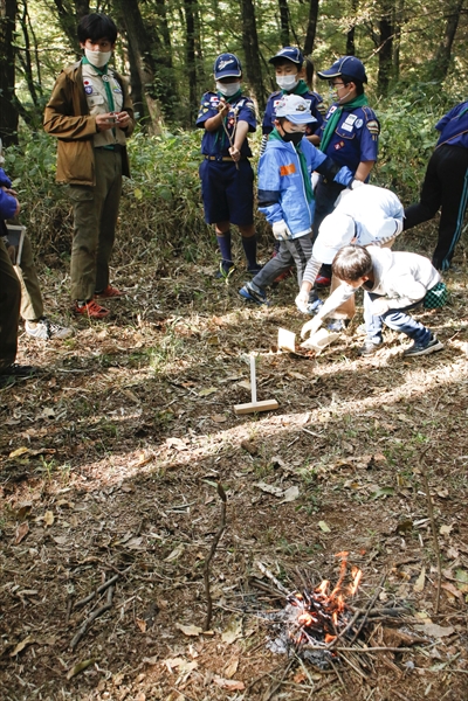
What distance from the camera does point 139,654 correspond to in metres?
2.22

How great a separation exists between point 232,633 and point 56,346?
3006 mm

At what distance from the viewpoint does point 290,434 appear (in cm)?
356

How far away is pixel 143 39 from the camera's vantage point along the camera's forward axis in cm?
1073

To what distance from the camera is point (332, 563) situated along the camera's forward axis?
8.44ft

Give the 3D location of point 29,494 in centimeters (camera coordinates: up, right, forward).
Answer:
(-79, -111, 310)

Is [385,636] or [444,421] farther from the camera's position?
[444,421]

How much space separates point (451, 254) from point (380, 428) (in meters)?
2.72

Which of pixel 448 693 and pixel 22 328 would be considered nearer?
pixel 448 693

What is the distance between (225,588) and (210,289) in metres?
3.56

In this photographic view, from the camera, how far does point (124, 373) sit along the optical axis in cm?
429

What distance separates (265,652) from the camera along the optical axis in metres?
2.19

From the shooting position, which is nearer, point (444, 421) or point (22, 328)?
point (444, 421)

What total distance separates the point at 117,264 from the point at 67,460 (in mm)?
3298

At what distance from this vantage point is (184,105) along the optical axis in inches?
536

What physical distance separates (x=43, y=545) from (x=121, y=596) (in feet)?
1.77

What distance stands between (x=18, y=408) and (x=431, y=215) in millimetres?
4144

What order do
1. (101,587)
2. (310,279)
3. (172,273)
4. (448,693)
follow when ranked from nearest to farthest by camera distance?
1. (448,693)
2. (101,587)
3. (310,279)
4. (172,273)

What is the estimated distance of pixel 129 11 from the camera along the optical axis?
1056cm

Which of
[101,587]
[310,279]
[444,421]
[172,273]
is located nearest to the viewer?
[101,587]

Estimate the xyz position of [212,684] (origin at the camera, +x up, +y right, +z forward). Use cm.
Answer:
(-123, -8, 210)

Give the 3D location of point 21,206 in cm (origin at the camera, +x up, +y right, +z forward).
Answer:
(154, -227, 607)

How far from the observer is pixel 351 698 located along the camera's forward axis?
6.61ft
